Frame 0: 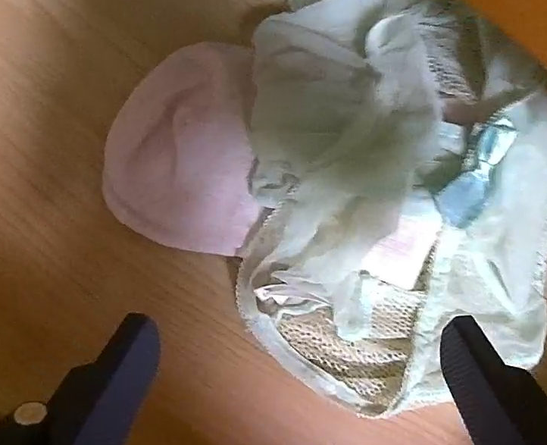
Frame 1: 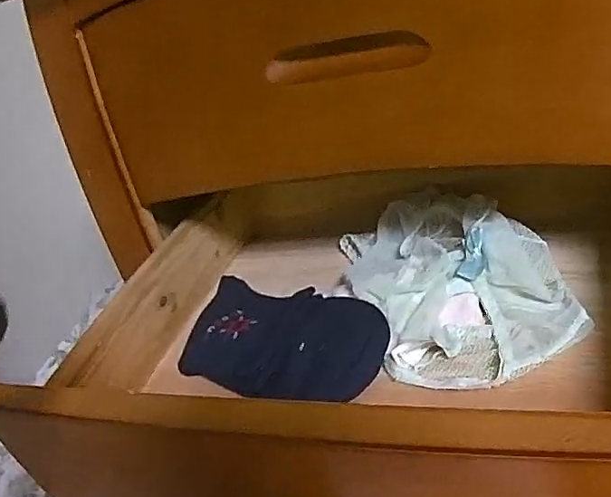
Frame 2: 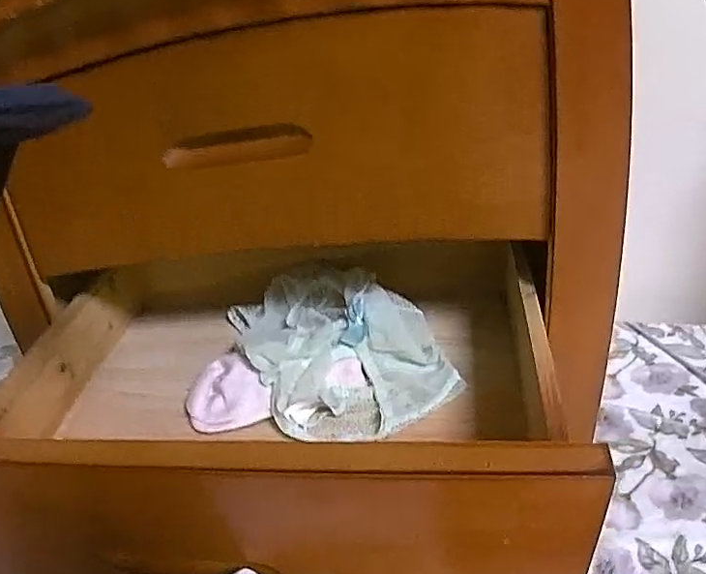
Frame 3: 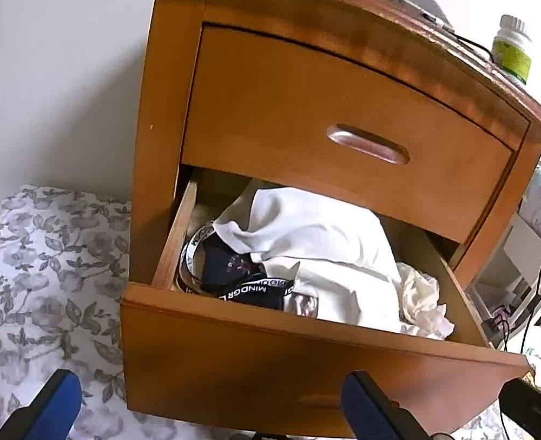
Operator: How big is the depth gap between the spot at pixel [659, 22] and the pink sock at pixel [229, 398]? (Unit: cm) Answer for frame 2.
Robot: 19.6cm
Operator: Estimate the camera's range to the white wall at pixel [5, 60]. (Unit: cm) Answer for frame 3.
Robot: 54.7cm
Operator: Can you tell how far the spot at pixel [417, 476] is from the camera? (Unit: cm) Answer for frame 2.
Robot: 21.4cm
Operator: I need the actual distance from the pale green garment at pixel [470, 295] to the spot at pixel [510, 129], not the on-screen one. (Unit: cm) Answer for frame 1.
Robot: 11.0cm
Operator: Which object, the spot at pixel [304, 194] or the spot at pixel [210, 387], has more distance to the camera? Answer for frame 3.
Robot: The spot at pixel [304, 194]
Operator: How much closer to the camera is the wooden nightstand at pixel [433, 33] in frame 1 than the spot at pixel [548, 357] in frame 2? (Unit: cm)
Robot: 4.3cm
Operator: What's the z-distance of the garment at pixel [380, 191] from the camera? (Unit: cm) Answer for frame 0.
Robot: 15.6cm
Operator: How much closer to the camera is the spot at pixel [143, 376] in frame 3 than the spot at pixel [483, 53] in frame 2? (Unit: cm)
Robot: 10.7cm
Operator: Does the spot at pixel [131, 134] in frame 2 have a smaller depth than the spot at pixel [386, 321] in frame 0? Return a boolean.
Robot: False
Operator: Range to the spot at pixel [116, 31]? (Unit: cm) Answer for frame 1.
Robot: 35.1cm
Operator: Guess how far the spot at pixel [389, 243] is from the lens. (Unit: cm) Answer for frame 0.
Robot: 15.9cm
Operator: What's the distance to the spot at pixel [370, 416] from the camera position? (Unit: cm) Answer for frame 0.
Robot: 16.4cm
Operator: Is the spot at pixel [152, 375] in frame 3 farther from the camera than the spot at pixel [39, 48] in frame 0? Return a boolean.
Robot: True
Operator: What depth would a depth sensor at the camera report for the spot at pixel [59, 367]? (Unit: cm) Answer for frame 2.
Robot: 42.5cm
